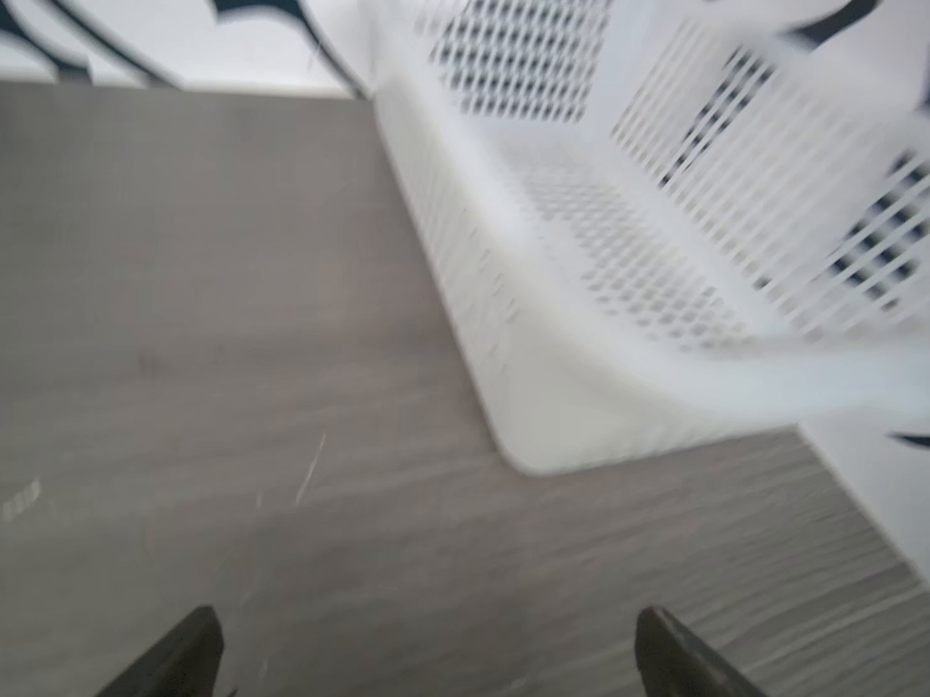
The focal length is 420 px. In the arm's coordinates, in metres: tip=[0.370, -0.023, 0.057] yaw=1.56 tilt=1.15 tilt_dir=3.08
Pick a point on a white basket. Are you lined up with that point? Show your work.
White basket: at (722, 251)
Spot straight below the gripper: (411, 662)
Gap right in the picture ≈ 0.199 m
Gap up in the picture ≈ 0.217 m
Picture right, in the arm's axes = (cos(yaw), sin(yaw)) = (cos(1.56), sin(1.56)) = (0.011, 1.000)
Picture up, in the arm's axes = (-sin(yaw), cos(yaw)) = (-1.000, 0.011)
Move = gap right × picture right + gap up × picture up = 0.199 × (0.011, 1.000) + 0.217 × (-1.000, 0.011) = (-0.215, 0.201) m
New position = tip + move = (0.370, -0.023) + (-0.215, 0.201) = (0.155, 0.178) m
Length of the move = √((-0.215)² + 0.201²) = 0.294 m
Lined up (within 0.02 m)? 0.294 ≥ 0.02, so no
